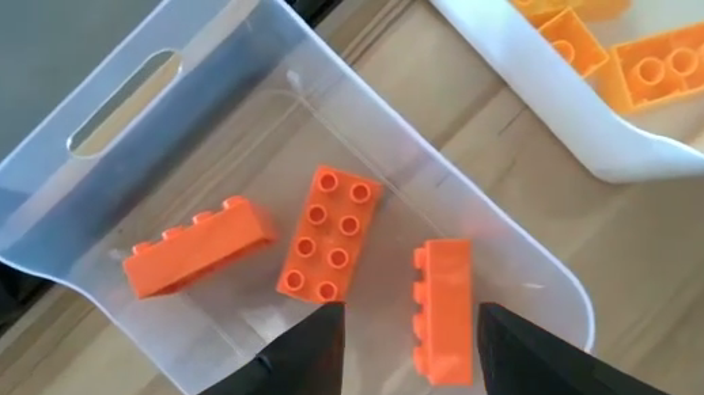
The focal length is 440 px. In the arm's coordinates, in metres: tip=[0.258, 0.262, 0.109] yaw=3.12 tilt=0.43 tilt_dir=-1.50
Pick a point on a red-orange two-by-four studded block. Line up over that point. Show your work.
Red-orange two-by-four studded block: at (315, 276)
Going straight down, the gripper lands at: (409, 304)
Gap right in the image: about -0.042 m
Gap up in the image: about 0.014 m
Image right, in the arm's axes = (cos(yaw), sin(yaw)) = (cos(3.12), sin(3.12)) = (-1.000, 0.022)
Image up, in the arm's axes = (-sin(yaw), cos(yaw)) = (-0.022, -1.000)
Move = gap right * image right + gap up * image up = -0.042 * (-1.000, 0.022) + 0.014 * (-0.022, -1.000) = (0.042, -0.015) m
Goal = tip + move = (0.258, 0.262) + (0.042, -0.015) = (0.300, 0.247) m
Length of the move = sqrt(0.042^2 + (-0.015)^2) = 0.045 m
Lined up before the move (within 0.02 m)? 0.045 >= 0.02, so no
